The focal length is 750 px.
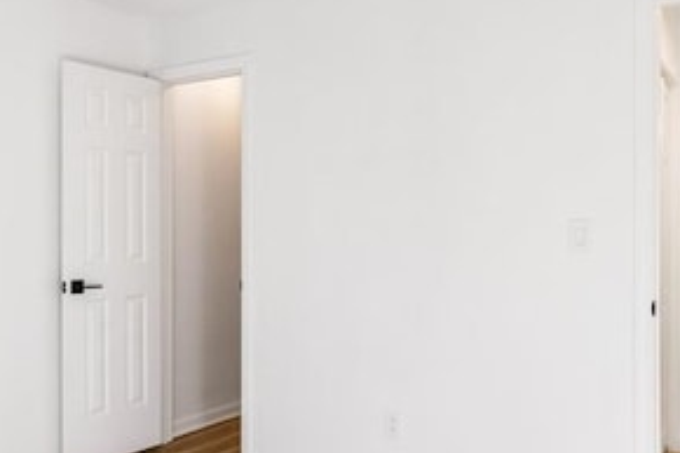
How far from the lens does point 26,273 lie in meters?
3.60

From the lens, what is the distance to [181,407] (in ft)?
15.0

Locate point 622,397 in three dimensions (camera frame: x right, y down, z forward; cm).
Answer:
(107, 66, 291)

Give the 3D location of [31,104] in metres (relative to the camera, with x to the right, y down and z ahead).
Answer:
(-1.51, -0.59, 3.64)

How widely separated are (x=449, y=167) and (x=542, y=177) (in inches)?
16.3

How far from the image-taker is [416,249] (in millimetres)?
3402

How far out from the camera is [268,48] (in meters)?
3.85

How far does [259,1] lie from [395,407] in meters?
2.13

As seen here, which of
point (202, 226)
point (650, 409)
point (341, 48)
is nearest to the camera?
point (650, 409)

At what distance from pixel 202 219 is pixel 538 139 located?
2.43 metres

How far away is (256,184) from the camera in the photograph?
390 centimetres

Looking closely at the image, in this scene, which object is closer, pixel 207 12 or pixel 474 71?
pixel 474 71

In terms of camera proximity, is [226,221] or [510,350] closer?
[510,350]

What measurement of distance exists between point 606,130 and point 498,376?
108cm

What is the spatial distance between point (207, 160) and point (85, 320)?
1.49 metres

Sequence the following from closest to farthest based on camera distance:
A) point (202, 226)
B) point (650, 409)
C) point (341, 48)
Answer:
point (650, 409)
point (341, 48)
point (202, 226)

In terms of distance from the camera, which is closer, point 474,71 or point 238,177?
point 474,71

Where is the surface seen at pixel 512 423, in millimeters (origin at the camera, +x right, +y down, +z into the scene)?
(713, 824, 3153)

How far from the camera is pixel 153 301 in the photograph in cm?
419

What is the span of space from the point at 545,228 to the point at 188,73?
2143 mm

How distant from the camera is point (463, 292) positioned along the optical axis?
3.27m

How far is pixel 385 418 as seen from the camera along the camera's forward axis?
3.47m

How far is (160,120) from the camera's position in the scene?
425 cm
